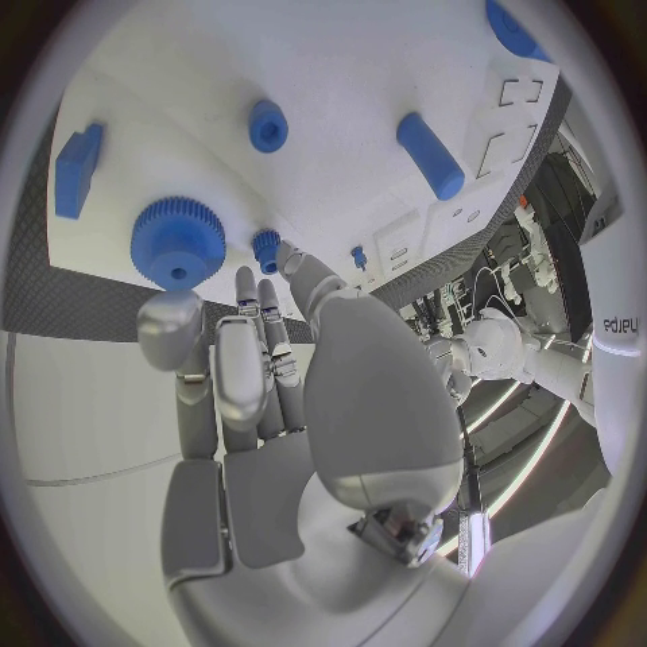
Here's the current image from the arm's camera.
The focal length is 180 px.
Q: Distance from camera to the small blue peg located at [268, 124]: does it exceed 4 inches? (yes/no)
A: No.
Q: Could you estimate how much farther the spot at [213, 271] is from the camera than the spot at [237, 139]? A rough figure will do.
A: 2 inches more distance.
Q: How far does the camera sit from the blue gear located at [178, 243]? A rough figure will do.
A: Approximately 3 inches.
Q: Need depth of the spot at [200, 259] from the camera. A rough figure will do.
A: Around 4 inches.
